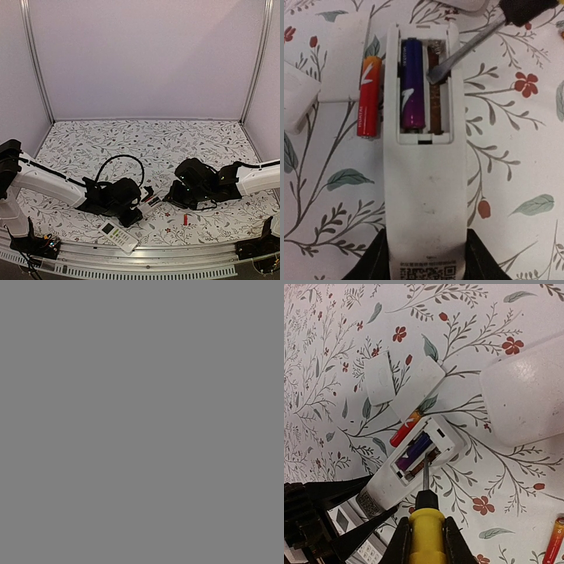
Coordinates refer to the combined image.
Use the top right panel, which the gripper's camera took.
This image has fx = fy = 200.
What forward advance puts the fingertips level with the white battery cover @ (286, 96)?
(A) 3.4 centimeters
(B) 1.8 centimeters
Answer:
(A)
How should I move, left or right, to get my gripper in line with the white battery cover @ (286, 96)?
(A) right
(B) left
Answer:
(B)
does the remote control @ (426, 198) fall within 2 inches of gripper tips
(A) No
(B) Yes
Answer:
(B)
